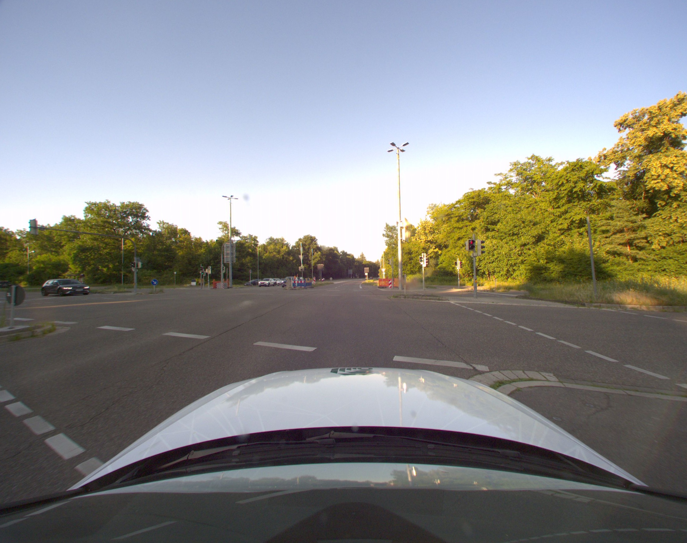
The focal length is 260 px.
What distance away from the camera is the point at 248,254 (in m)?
75.3

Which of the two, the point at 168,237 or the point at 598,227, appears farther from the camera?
the point at 168,237

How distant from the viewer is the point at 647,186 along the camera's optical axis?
83.8 feet

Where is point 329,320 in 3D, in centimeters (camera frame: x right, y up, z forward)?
(-61, -159, 819)

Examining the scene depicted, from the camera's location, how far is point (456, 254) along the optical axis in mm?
39299

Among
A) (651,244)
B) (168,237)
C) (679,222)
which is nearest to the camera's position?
(679,222)

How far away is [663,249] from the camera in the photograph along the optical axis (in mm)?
26247

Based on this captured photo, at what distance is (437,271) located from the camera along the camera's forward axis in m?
46.9

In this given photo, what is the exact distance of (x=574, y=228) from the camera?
116ft

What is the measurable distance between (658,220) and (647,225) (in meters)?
0.99

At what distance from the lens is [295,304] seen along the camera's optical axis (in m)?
12.8

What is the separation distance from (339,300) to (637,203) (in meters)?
40.6

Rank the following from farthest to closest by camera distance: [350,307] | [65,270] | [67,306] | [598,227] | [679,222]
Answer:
[65,270] → [598,227] → [679,222] → [67,306] → [350,307]

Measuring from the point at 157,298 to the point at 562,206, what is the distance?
1850 inches

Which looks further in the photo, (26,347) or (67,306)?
(67,306)

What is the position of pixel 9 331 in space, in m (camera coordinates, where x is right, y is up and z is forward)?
(-9.14, -1.63, 6.92)

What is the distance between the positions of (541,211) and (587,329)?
40700 mm

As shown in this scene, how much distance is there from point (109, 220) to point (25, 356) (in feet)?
224

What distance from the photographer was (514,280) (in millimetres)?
31125

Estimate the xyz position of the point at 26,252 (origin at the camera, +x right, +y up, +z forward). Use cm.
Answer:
(-9600, 519, 7657)

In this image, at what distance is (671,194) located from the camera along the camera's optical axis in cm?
2418

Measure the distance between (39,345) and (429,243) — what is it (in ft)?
181

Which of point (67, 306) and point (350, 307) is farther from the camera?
point (67, 306)
